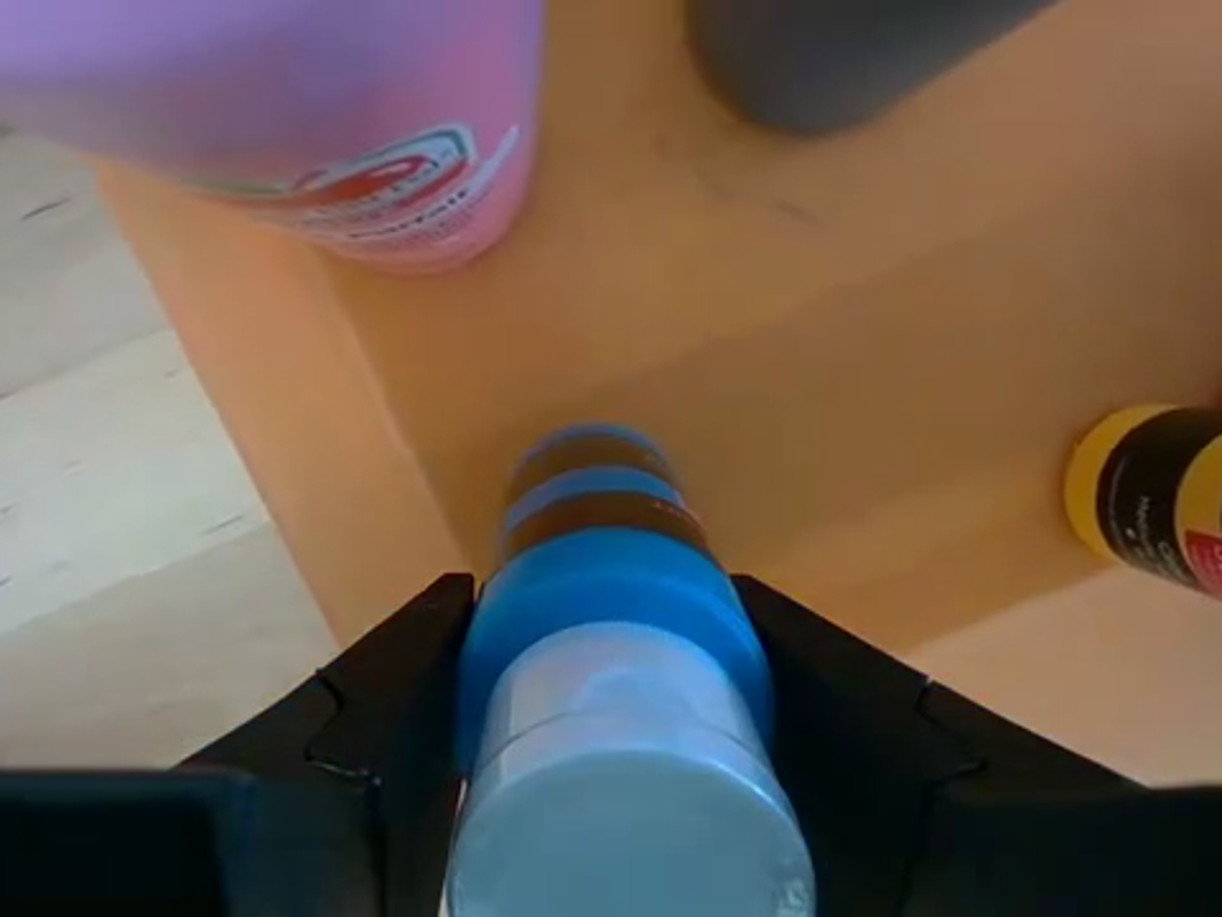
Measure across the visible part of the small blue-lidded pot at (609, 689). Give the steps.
Physical span ≈ 3.1 cm
Edge pixels: (459, 671), (767, 671)
Span in pixels = 767 - 459 = 308 px
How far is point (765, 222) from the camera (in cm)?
16.7
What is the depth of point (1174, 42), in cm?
16.0
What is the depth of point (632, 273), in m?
0.17
